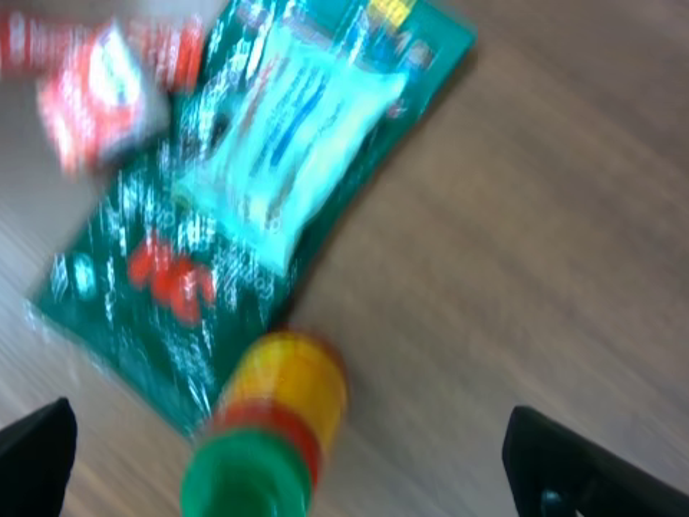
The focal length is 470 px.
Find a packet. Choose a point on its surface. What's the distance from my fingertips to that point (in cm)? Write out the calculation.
Where the fingertips would meet: at (288, 428), depth ~ 9.5 cm
Packet: at (104, 109), depth ~ 27.0 cm
Forward = object depth - fingertip depth = 27.0 - 9.5 = 17.5 cm
Right of the fingertips ~ -10.8 cm
Down from the fingertips ~ -12.1 cm
Straight-line distance = sqrt(forward**2 + right**2 + down**2) = sqrt(17.5**2 + (-10.8)**2 + (-12.1)**2) = 23.9 cm
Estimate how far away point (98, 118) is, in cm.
27.2
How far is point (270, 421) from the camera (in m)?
0.162
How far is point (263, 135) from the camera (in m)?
0.243
